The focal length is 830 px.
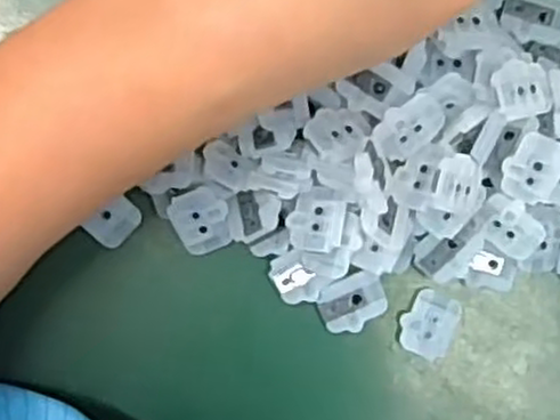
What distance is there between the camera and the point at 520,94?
243 mm

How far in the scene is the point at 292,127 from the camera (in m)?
0.253

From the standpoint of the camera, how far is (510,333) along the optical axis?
27.3 cm

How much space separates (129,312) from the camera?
27.1cm

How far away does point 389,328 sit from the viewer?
27.1 cm

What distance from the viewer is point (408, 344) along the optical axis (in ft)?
0.878

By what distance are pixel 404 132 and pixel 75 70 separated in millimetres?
98

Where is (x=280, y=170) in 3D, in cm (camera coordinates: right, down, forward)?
(0.1, -1.2, 25.6)

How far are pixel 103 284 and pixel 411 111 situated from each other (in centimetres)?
11.1

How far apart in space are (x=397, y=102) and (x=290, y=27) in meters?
0.064

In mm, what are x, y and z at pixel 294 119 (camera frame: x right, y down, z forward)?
(5, -27, 253)

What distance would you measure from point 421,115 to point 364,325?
0.232 ft

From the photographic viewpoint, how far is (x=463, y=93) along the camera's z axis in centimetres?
25.2

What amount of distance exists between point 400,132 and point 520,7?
0.208 ft

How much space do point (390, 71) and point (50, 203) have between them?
106 mm

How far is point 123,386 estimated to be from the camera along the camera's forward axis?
0.885 ft

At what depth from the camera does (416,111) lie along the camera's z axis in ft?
0.822

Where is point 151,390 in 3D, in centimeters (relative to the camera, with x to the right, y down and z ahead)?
(-4.1, 5.8, 27.1)
